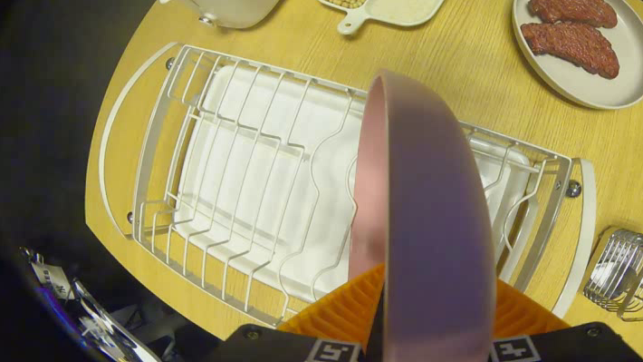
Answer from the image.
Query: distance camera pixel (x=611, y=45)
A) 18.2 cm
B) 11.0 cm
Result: A) 18.2 cm
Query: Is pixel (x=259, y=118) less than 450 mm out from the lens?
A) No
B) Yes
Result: B) Yes
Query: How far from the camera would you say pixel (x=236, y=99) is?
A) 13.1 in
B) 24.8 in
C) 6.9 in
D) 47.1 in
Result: A) 13.1 in
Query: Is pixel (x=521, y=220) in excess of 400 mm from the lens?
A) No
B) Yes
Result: A) No
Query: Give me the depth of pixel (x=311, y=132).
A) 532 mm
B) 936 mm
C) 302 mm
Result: C) 302 mm
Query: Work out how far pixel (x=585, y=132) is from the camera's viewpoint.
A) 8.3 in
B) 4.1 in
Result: A) 8.3 in
